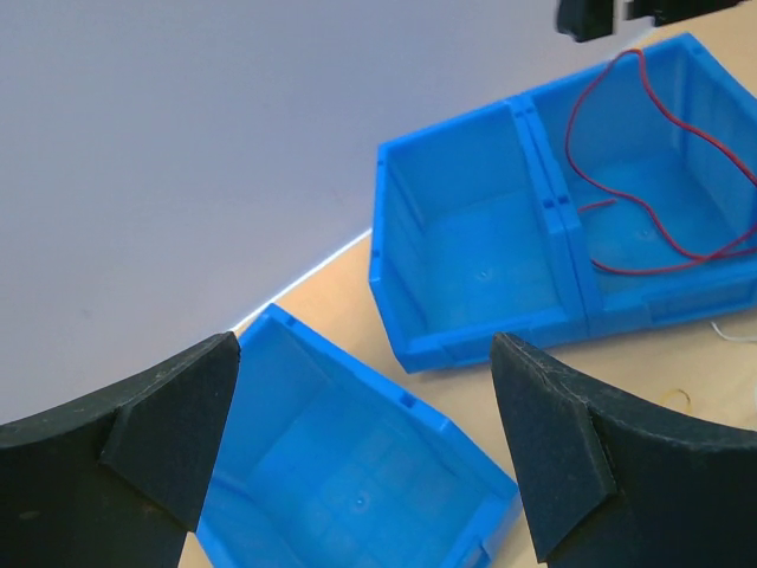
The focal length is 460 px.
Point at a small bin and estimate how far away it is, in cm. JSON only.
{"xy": [471, 265], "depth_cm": 48.3}
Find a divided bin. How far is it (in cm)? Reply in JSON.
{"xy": [485, 247], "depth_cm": 49.0}
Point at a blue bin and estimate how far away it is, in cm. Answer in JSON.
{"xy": [340, 472], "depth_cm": 39.2}
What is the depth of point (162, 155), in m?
0.447
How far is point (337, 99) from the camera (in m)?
0.497
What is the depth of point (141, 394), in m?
0.094
